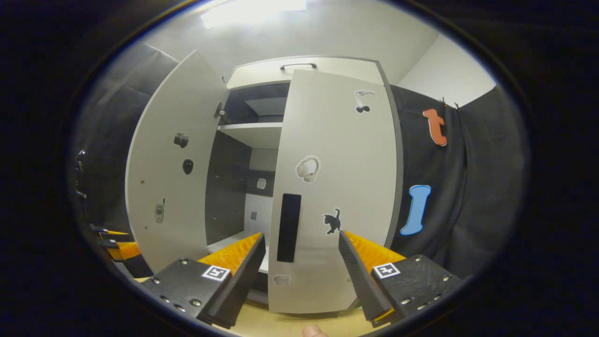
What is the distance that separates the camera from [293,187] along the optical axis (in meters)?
0.26

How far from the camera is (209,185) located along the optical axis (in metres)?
0.40

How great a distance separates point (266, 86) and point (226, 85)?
15.5 centimetres

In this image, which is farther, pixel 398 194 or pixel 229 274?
pixel 398 194

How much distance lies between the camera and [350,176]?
265 mm

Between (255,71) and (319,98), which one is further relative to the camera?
(255,71)

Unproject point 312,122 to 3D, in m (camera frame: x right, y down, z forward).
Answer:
(0.024, -0.105, 0.270)

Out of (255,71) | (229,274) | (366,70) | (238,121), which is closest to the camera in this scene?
(229,274)

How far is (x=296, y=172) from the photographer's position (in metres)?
0.26

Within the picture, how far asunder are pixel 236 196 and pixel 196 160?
292mm

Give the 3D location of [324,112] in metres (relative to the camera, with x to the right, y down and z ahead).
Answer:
(0.047, -0.133, 0.273)

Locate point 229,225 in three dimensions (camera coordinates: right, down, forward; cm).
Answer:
(-28.3, 24.5, 51.9)

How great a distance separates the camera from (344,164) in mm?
266

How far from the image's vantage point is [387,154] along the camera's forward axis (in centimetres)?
27.3

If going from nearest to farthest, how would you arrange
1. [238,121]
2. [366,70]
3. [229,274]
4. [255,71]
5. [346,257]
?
[229,274] → [346,257] → [366,70] → [255,71] → [238,121]

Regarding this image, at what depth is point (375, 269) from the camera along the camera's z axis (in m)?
0.07

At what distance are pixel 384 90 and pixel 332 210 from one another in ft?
1.19

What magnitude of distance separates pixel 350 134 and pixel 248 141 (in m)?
0.41

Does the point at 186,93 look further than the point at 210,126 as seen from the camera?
No

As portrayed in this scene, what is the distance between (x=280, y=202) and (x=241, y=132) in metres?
0.31

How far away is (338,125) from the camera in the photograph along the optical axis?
0.27 m

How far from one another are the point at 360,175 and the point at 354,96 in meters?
0.20

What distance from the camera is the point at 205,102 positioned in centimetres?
30.7
